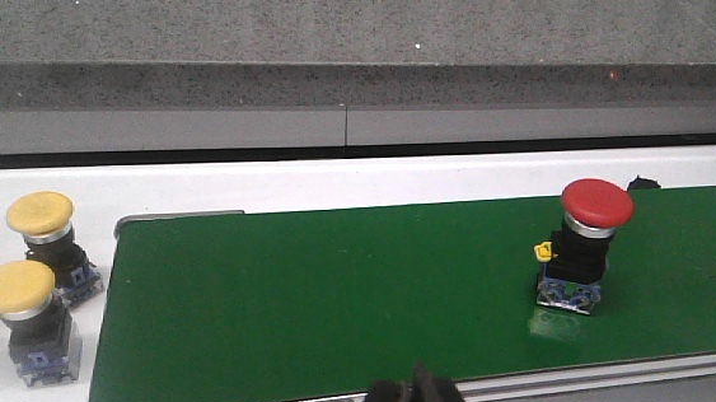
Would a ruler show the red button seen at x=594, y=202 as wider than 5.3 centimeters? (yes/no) No.
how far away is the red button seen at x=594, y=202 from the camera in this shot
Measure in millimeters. 339
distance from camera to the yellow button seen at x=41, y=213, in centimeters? 38.6
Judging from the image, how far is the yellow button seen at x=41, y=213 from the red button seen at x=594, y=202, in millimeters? 329
